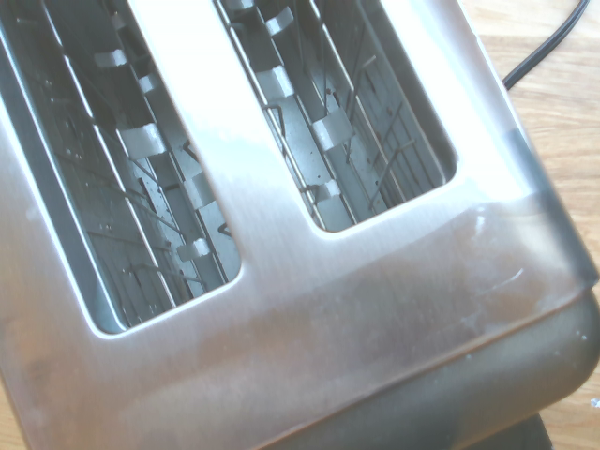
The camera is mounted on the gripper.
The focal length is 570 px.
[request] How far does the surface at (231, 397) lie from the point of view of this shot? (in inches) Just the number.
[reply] 5.1
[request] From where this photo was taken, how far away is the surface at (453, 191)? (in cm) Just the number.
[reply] 13.3
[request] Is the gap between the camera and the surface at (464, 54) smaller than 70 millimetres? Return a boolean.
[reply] false
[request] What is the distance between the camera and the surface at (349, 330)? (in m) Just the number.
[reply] 0.130
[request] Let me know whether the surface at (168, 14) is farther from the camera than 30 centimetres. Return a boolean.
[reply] false
